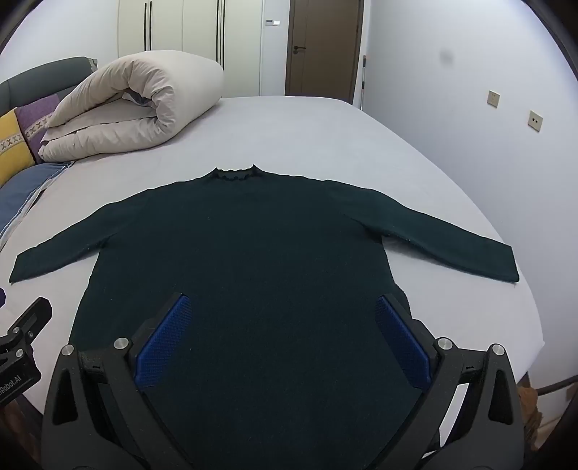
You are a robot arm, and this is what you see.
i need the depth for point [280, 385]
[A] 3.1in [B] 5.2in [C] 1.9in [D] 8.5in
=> [D] 8.5in
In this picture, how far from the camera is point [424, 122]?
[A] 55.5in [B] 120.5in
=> [A] 55.5in
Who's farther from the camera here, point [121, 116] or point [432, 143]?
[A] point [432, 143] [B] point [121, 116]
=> [A] point [432, 143]
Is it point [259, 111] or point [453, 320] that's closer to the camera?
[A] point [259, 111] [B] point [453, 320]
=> [B] point [453, 320]
